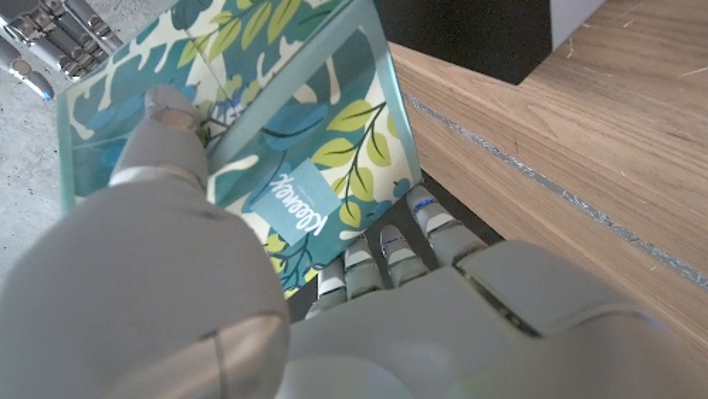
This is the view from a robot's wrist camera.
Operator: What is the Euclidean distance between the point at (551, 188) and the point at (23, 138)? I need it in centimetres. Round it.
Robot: 116
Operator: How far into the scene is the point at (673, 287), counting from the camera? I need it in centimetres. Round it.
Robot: 29
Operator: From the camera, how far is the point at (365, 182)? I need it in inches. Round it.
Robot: 6
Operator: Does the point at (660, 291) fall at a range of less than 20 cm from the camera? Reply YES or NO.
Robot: NO
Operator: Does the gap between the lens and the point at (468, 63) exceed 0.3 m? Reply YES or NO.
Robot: NO
